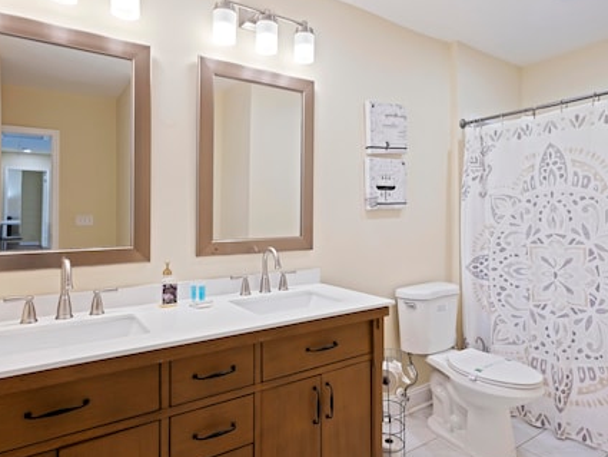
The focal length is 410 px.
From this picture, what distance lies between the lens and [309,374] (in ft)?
5.02

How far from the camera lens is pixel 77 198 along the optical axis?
1606 millimetres

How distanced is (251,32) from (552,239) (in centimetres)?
196

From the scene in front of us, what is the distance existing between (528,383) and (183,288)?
1.71 m

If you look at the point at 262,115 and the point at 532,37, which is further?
the point at 532,37

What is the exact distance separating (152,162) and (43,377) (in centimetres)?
96

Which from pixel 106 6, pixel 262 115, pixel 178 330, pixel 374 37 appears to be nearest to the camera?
pixel 178 330

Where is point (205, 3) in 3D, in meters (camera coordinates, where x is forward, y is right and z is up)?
(1.87, -0.44, 1.01)

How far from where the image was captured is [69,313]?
1.47 meters

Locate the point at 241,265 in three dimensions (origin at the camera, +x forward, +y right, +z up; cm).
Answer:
(198, -30, -18)

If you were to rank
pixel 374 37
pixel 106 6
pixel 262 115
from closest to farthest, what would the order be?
pixel 106 6, pixel 262 115, pixel 374 37

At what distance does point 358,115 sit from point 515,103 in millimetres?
1641

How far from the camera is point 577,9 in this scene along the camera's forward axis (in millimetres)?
2366

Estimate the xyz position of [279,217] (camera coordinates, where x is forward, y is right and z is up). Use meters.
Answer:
(2.10, -0.12, 0.06)

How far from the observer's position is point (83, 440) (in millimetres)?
1104

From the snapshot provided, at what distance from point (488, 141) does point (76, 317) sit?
2.45m

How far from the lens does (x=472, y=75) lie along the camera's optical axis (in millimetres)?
2917

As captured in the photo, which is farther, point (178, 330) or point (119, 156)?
point (119, 156)

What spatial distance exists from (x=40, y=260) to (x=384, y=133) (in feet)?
6.05

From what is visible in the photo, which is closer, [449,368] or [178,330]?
[178,330]

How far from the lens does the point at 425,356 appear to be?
253 centimetres

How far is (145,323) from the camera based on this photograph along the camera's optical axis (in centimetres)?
143

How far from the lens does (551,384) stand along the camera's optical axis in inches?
92.1
